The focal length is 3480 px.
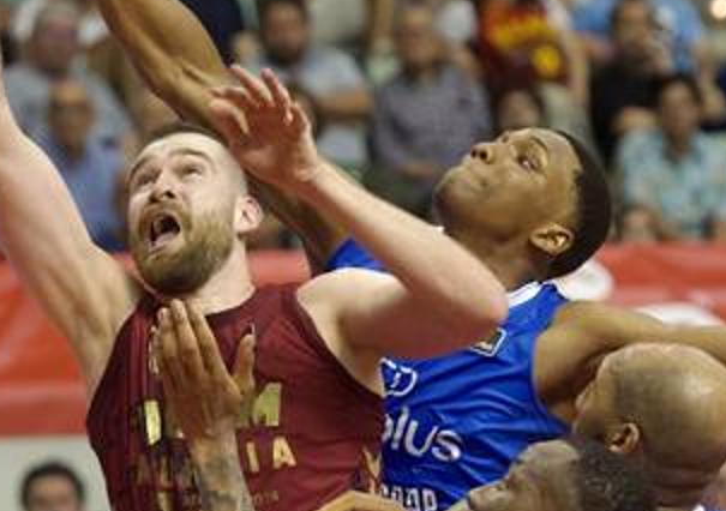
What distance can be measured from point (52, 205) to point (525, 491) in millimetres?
1828

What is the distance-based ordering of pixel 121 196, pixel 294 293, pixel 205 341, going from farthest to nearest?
pixel 121 196 > pixel 294 293 > pixel 205 341

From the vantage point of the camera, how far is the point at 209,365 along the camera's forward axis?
19.0 feet

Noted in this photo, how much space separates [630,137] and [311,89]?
4.78 feet

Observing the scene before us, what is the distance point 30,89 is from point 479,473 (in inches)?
303

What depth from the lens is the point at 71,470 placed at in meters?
12.9

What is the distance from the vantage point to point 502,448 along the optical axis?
24.9 feet

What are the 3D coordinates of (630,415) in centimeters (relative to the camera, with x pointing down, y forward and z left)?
(30, 656, -50)

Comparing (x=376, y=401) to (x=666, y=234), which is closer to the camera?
(x=376, y=401)

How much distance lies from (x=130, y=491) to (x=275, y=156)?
96cm

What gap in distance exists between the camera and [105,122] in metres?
15.1

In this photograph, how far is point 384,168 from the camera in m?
14.9

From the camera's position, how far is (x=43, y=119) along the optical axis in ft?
48.6

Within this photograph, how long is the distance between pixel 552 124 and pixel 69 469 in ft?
12.2

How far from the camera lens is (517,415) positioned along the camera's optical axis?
299 inches

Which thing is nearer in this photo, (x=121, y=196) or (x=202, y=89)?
(x=202, y=89)

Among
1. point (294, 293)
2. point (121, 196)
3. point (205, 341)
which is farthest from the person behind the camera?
point (121, 196)

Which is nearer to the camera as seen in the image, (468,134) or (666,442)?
(666,442)

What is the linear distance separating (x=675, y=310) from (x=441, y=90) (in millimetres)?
1691

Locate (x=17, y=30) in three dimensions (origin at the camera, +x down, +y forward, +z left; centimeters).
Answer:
(-100, 1553, 154)

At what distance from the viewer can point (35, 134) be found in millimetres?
14649

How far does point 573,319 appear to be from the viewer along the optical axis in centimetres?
760

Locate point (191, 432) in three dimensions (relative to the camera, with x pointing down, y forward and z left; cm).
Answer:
(30, 590, 29)
